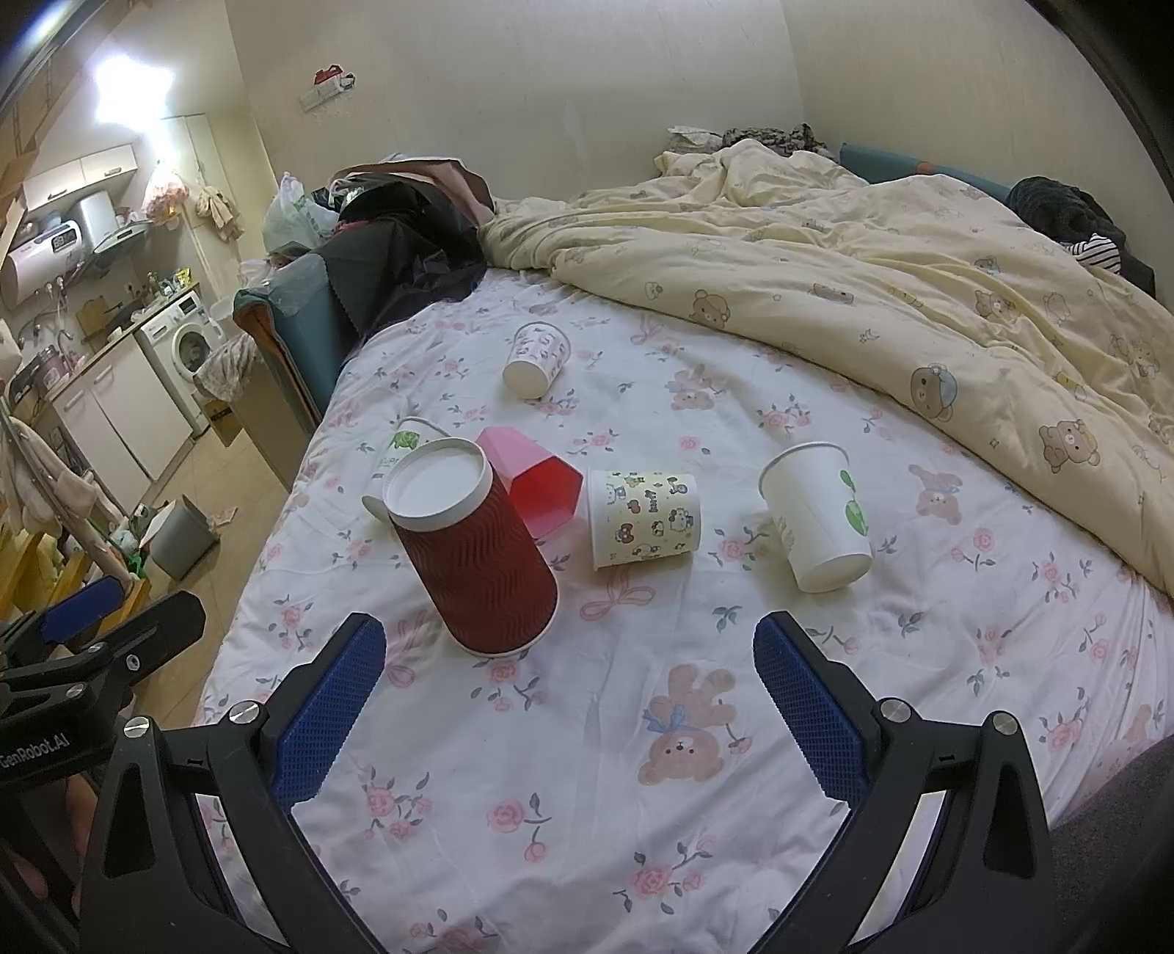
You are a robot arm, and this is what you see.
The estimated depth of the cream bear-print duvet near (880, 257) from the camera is 49.9 centimetres.
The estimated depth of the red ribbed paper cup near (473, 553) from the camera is 22.6 centimetres.
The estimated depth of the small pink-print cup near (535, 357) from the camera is 47.0 centimetres.
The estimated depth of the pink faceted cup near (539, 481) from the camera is 32.8 centimetres.
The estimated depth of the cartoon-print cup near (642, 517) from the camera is 27.5 centimetres.
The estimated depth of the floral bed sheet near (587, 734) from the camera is 22.9 centimetres.
